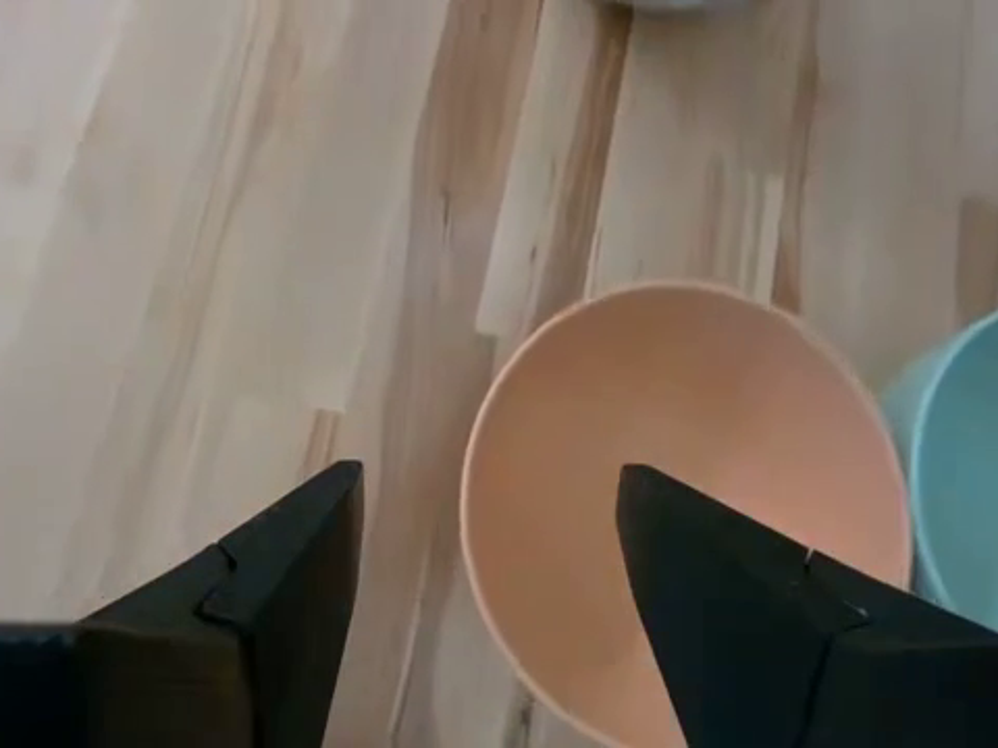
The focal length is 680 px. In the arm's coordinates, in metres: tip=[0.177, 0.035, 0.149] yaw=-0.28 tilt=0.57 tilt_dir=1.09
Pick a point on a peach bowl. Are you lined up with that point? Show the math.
Peach bowl: at (674, 377)
Spot straight below the gripper: (414, 510)
Gap right in the picture ≈ 0.098 m
Gap up in the picture ≈ 0.051 m
Picture right, in the arm's axes = (cos(yaw), sin(yaw)) = (cos(-0.28), sin(-0.28)) = (0.961, -0.276)
Picture up, in the arm's axes = (-sin(yaw), cos(yaw)) = (0.276, 0.961)
Move = gap right × picture right + gap up × picture up = 0.098 × (0.961, -0.276) + 0.051 × (0.276, 0.961) = (0.108, 0.022) m
New position = tip + move = (0.177, 0.035) + (0.108, 0.022) = (0.285, 0.057) m
Distance to move = √(0.108² + 0.022²) = 0.110 m
Lined up (within 0.02 m)? 0.110 ≥ 0.02, so no
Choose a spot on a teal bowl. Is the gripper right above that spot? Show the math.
Teal bowl: at (992, 406)
Spot straight below the gripper: (414, 510)
Gap right in the picture ≈ 0.234 m
Gap up in the picture ≈ 0.042 m
Picture right, in the arm's axes = (cos(yaw), sin(yaw)) = (cos(-0.28), sin(-0.28)) = (0.961, -0.276)
Picture up, in the arm's axes = (-sin(yaw), cos(yaw)) = (0.276, 0.961)
Move = gap right × picture right + gap up × picture up = 0.234 × (0.961, -0.276) + 0.042 × (0.276, 0.961) = (0.236, -0.024) m
New position = tip + move = (0.177, 0.035) + (0.236, -0.024) = (0.413, 0.011) m
Distance to move = √(0.236² + (-0.024)²) = 0.237 m
Lined up (within 0.02 m)? 0.237 ≥ 0.02, so no
